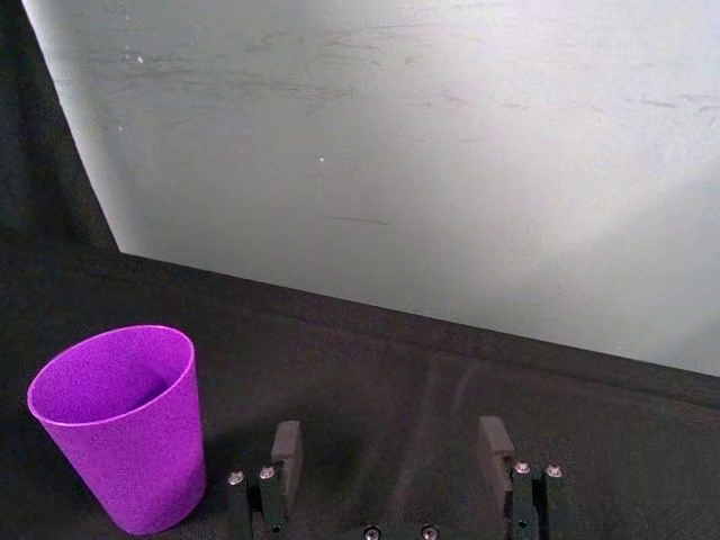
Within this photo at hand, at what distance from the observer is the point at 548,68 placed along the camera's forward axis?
19.96 inches

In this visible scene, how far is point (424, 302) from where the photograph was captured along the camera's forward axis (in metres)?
0.72

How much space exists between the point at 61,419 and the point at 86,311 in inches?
8.88

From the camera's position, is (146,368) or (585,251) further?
(585,251)

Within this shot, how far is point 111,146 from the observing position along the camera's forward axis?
32.52 inches

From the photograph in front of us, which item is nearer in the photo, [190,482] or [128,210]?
[190,482]

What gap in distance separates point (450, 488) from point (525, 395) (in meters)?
0.09

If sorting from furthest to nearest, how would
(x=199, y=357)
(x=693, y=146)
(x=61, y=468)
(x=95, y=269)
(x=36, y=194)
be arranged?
1. (x=36, y=194)
2. (x=693, y=146)
3. (x=95, y=269)
4. (x=199, y=357)
5. (x=61, y=468)

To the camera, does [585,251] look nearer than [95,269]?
No

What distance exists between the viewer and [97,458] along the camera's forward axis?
0.17m

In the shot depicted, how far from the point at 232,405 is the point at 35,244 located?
37.8 cm

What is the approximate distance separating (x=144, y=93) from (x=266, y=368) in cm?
63.3

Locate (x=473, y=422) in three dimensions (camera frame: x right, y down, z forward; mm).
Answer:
(72, 96, 280)

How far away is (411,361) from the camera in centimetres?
32.4

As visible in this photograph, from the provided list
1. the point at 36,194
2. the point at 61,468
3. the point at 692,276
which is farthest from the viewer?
the point at 36,194

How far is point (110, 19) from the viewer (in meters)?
0.70

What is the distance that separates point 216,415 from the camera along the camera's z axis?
292mm

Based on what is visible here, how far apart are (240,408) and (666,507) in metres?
0.25

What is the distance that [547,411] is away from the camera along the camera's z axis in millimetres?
284

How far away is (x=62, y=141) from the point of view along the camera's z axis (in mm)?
725

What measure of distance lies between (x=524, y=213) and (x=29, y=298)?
1.863 feet

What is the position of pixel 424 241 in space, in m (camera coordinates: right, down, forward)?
(0.098, -0.044, 0.667)

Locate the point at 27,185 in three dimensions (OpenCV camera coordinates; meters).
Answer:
(-0.575, -0.149, 0.761)
